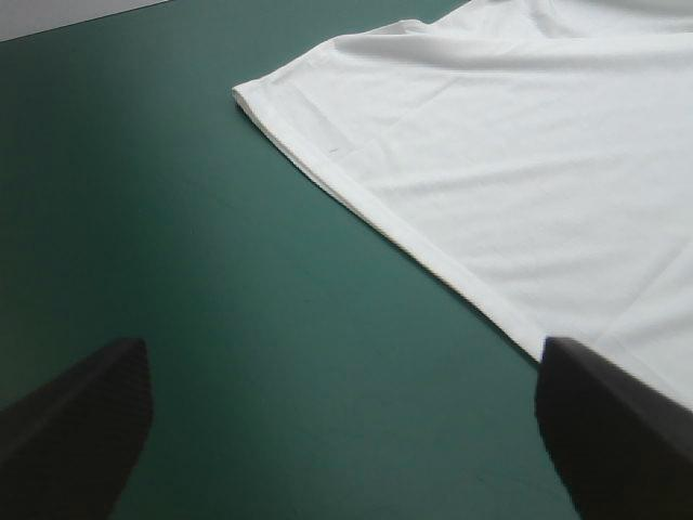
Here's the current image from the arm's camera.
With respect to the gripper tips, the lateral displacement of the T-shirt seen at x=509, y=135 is 15.0 centimetres right.
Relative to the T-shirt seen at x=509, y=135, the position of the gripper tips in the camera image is lower.
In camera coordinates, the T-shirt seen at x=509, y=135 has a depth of 47.7 centimetres.
